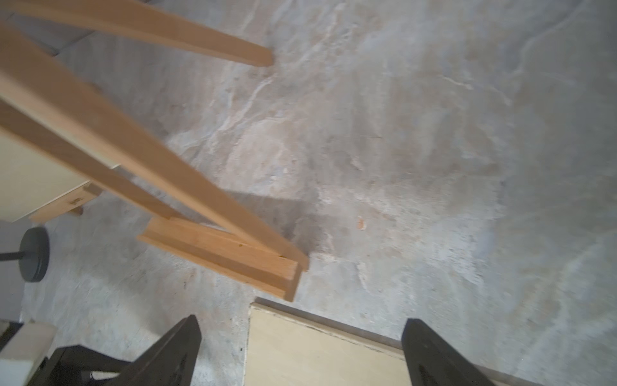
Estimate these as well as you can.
the camera and the surface at [385, 38] less than 100 millimetres apart? Answer: No.
Which object, the surface at [220, 371] or the surface at [197, 34], has more distance to the camera? Answer: The surface at [220, 371].
Depth-wise, the surface at [507, 356] or the surface at [339, 359]: which comes first? Answer: The surface at [507, 356].
